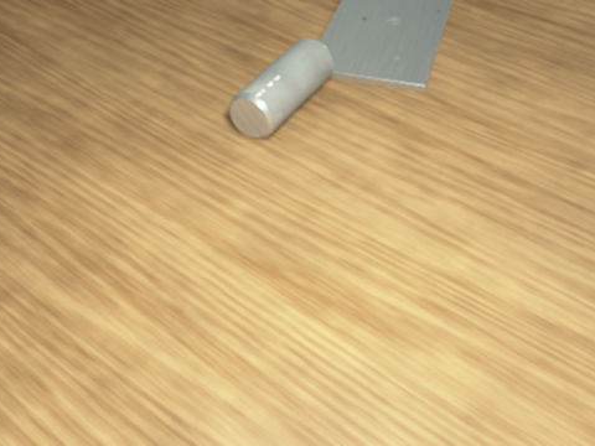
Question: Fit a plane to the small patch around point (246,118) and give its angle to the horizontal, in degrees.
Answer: around 90 degrees

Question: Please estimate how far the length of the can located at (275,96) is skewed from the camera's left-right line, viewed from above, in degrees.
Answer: around 60 degrees

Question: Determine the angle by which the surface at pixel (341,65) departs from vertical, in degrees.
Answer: around 90 degrees

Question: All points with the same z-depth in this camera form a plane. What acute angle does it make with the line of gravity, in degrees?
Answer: around 42 degrees

